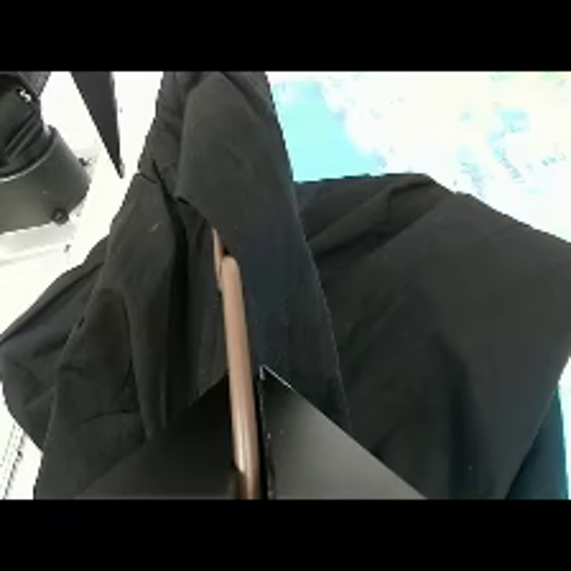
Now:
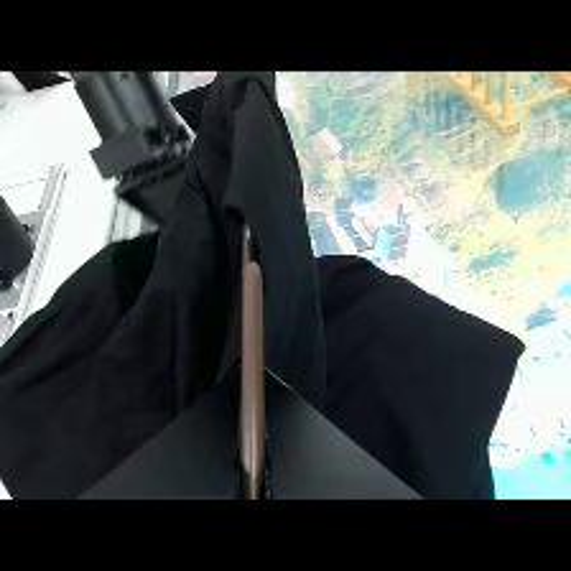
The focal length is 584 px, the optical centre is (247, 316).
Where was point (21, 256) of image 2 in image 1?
[76, 190]
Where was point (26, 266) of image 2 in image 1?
[82, 199]
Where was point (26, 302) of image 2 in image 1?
[82, 235]
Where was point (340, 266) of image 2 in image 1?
[397, 185]
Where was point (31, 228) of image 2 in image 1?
[87, 161]
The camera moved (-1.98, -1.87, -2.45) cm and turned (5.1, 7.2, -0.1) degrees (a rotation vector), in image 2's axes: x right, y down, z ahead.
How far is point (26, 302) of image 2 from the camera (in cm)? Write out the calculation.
Same point in image 1: (82, 235)
Lens distortion: small
Without the rotation = (82, 235) rotated by (-5.1, -7.2, 0.1) degrees = (1, 285)
Parallax in x = 1 - 26 = -25 px
Pixels from centre = 1 - 247 = -246 px
Depth = (focal length * move right - pixels from centre * move ahead) / parallax = (584 * (-1.98) - (-246) * (-2.45)) / (-25) = (-1156.32 - 602.7) / (-25) = -1759.02 / (-25) = 70.4 cm
